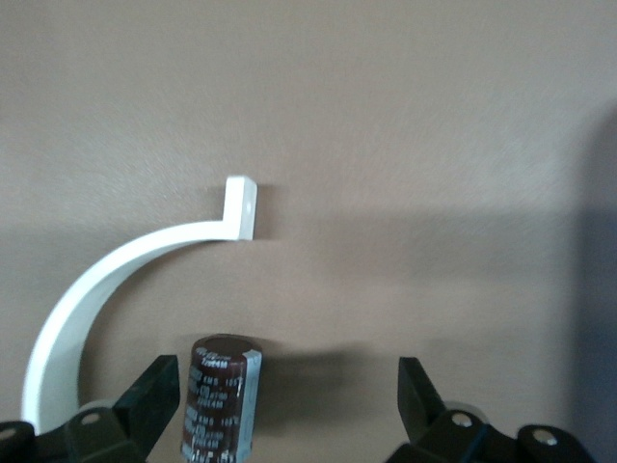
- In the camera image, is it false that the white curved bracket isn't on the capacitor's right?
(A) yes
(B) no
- B
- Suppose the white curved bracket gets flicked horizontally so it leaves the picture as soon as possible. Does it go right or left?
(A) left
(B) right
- A
